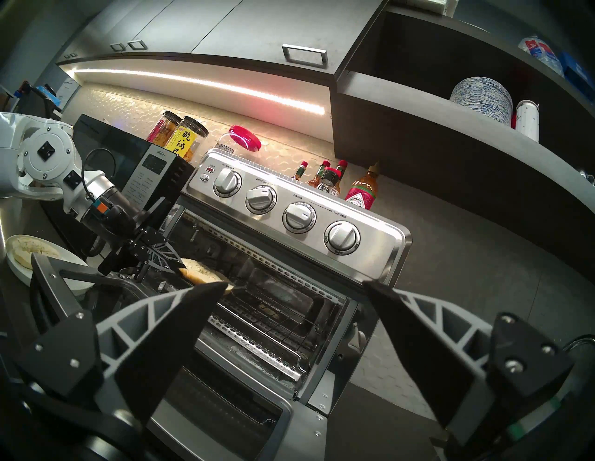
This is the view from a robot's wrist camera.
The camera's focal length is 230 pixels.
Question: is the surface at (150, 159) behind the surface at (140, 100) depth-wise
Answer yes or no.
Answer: no

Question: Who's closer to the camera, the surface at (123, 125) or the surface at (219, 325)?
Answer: surface at (219, 325)

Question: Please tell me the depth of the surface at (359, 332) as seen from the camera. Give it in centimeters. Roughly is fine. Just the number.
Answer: 30

